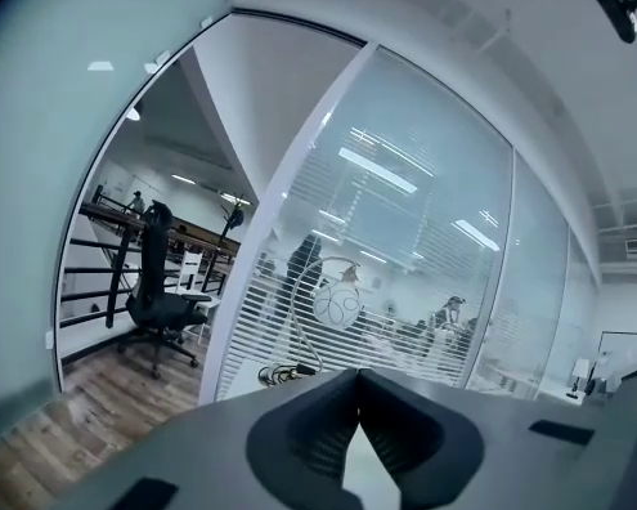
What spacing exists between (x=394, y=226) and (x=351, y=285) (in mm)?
323

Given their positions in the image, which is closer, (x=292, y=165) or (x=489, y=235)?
(x=292, y=165)

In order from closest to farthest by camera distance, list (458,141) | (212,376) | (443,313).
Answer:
(212,376)
(443,313)
(458,141)

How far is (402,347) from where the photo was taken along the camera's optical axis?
64.1cm

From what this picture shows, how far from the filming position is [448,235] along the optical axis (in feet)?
2.304

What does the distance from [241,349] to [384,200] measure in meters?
0.715

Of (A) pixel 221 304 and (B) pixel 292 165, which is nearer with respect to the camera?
(A) pixel 221 304

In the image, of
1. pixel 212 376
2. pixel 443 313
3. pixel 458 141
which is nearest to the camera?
pixel 212 376

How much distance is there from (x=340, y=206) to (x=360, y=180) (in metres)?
0.129

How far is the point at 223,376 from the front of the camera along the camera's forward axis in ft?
1.834

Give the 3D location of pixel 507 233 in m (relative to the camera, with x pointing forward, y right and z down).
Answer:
(0.737, 0.980, -0.144)

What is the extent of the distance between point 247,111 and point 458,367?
2740 millimetres

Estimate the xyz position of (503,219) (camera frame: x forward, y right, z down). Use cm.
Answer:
(74.7, 95.9, -22.0)

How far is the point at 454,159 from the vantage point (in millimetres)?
740

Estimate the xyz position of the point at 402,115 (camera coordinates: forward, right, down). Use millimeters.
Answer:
(727, 342, -635)

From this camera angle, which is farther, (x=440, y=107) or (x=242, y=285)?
(x=440, y=107)

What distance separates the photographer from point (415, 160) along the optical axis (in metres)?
0.713

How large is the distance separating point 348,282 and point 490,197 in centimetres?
91.1

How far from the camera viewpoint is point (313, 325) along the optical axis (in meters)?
0.614

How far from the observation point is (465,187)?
73.3 cm

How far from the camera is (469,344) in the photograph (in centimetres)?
67.1

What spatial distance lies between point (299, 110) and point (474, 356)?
2.599 m

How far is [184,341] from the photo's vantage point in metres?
1.668
